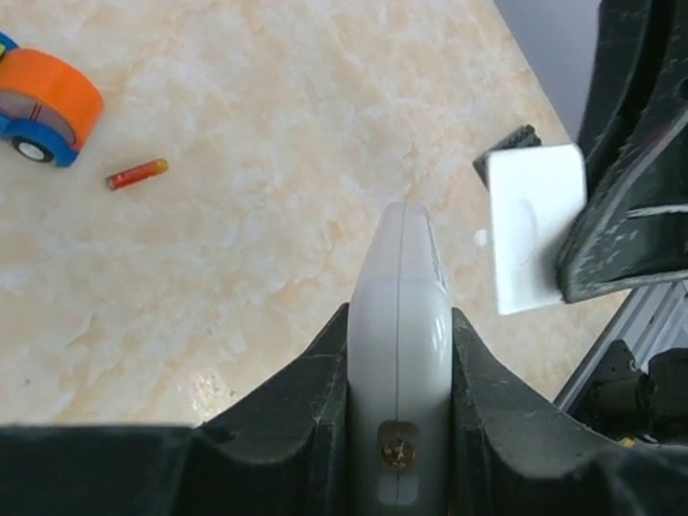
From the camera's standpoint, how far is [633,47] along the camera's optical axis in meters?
0.204

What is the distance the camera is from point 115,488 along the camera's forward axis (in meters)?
0.034

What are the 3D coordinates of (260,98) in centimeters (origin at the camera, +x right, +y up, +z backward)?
(-7.0, 13.7, -53.1)

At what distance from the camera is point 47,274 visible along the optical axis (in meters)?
0.402

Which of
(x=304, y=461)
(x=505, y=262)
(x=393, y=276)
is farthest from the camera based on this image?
(x=505, y=262)

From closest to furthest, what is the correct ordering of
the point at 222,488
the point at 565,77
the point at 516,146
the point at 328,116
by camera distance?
1. the point at 222,488
2. the point at 328,116
3. the point at 516,146
4. the point at 565,77

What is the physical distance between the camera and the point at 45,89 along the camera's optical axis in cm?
37.5

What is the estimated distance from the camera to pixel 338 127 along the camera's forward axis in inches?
22.48

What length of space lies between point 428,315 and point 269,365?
0.386 m

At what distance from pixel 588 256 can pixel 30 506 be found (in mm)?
170

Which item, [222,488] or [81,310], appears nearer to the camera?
[222,488]

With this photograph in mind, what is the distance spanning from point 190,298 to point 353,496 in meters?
0.369

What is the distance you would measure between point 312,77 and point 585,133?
40.7 cm

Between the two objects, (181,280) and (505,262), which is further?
(181,280)

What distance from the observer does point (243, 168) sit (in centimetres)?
50.2

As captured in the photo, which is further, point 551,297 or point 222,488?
point 551,297

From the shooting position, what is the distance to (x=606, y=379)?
681mm

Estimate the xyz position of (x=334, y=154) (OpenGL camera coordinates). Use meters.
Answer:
(-0.008, 0.094, -0.560)

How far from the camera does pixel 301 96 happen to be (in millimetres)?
557

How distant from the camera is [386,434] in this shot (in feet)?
0.307

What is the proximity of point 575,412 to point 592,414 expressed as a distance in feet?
0.066

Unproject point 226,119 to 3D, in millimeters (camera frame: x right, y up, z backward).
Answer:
(-95, 113, -507)

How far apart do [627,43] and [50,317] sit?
1.175ft
